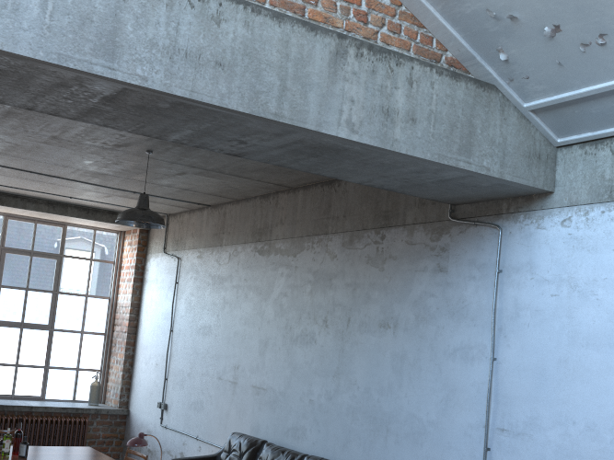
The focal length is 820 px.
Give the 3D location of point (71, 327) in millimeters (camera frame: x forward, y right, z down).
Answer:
(13242, -3832, 1580)

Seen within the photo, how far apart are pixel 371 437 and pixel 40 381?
23.7ft

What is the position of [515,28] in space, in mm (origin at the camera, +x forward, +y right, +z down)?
(5345, 1354, -1314)

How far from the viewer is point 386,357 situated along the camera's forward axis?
7571 mm

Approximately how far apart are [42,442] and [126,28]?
922 cm

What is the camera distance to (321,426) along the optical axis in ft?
27.2

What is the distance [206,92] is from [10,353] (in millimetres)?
9413

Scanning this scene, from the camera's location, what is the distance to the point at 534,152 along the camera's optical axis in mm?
6079

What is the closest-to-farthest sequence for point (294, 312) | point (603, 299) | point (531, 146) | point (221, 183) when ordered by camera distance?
point (603, 299)
point (531, 146)
point (294, 312)
point (221, 183)

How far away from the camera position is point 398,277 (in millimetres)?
7604

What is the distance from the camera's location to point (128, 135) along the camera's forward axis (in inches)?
303

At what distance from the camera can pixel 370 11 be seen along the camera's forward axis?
5.47 m

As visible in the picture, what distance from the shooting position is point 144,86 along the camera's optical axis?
446 centimetres

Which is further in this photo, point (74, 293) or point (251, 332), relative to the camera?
point (74, 293)

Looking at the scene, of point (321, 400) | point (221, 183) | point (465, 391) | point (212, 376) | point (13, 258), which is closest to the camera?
point (465, 391)

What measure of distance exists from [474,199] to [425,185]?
1.95 feet

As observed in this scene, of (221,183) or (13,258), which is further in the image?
(13,258)

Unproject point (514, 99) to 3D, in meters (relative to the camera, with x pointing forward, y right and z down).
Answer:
(5.94, 1.50, -0.94)

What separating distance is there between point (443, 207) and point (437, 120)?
5.74 feet

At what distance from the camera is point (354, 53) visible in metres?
5.25

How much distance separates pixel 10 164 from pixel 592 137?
6732mm

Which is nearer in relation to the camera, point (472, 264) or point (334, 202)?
point (472, 264)

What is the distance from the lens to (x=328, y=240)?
343 inches
